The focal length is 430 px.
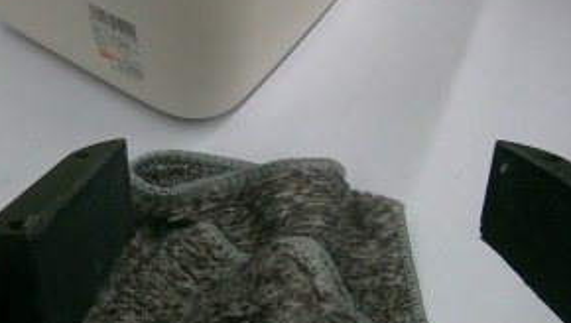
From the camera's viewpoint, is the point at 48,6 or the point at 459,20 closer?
the point at 48,6

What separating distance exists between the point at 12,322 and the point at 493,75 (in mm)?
286

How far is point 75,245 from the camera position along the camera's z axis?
7.2 cm

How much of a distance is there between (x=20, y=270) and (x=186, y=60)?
0.413ft

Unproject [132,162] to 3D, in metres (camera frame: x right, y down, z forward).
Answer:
(-0.061, 0.000, 0.168)

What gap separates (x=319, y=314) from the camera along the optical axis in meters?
0.131

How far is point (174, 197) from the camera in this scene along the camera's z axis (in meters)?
0.163

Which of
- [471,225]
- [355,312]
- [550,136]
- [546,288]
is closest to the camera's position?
[546,288]

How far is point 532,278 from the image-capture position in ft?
0.283

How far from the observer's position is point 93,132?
0.211 m

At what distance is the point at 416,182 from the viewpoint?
22.1 cm

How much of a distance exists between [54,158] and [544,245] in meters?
0.198

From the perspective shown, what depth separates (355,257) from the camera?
0.184 m

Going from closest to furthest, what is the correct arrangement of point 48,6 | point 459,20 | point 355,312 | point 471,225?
point 355,312 < point 48,6 < point 471,225 < point 459,20

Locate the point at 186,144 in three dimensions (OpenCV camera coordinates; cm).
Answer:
(-5.0, -0.9, 21.4)

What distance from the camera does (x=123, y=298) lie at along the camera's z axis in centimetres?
14.7

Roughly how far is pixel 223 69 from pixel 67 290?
132 mm

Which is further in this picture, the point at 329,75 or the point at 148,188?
the point at 329,75

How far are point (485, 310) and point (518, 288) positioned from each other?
21 mm

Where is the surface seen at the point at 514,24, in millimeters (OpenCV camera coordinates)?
(168, -100, 311)

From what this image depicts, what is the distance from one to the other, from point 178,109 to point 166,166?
36mm

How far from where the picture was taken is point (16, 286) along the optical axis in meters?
0.062

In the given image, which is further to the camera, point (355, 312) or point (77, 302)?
point (355, 312)
